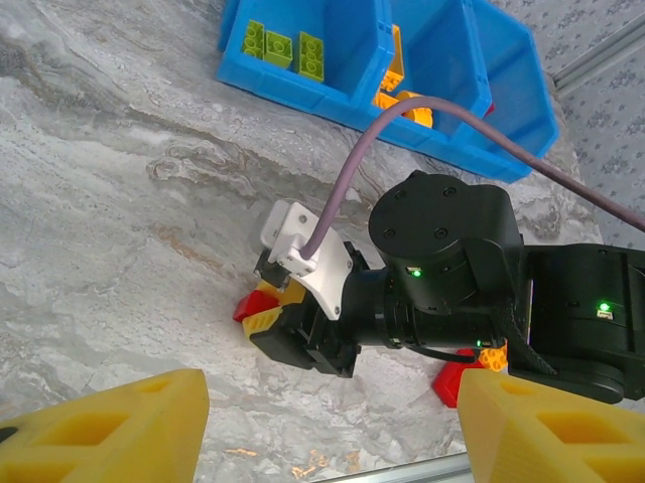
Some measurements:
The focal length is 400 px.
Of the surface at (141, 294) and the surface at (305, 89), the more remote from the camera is the surface at (305, 89).
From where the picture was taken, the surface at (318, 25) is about fifty-four centimetres away.
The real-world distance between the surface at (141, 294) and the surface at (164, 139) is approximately fifteen centimetres.
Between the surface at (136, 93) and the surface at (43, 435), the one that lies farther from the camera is the surface at (136, 93).
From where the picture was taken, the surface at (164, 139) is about thirty-eight centimetres away.
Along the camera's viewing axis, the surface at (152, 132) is thirty-seven centimetres out.
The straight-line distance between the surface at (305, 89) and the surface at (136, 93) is seventeen centimetres.
